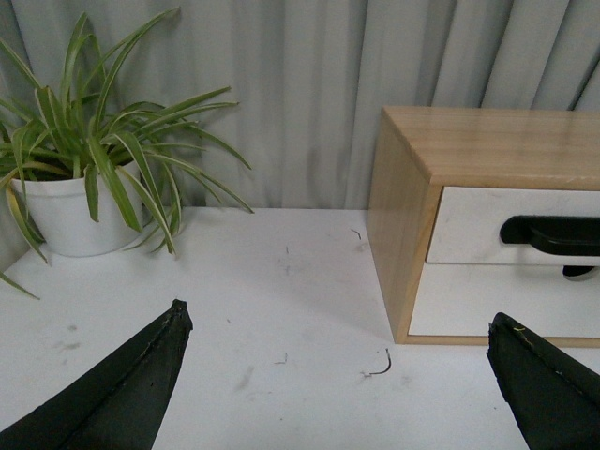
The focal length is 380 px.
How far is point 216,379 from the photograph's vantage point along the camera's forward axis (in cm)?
38.2

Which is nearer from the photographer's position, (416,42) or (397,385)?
(397,385)

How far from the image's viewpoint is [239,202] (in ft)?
2.293

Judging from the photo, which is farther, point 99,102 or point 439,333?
point 99,102

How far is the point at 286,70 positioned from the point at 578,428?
0.574m

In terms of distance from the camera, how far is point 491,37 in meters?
0.544

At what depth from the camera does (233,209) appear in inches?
27.61

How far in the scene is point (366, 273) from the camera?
1.786ft

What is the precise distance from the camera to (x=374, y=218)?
0.578m

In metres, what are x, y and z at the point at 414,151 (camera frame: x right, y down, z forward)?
(0.115, -0.079, 0.372)

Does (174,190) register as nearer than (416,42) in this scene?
No

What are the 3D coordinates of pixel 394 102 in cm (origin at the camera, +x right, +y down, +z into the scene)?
(14.6, -19.8, 57.7)

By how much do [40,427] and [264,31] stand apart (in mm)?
587

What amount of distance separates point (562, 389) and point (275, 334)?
1.260ft

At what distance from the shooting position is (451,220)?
336 mm

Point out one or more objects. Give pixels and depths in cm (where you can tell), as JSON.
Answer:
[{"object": "cabinet", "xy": [403, 205]}, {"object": "potted spider plant", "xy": [85, 177], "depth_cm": 43.1}, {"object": "drawer", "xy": [469, 225], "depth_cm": 33.8}]

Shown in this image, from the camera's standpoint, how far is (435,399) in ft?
1.202

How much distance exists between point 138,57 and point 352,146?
0.359m
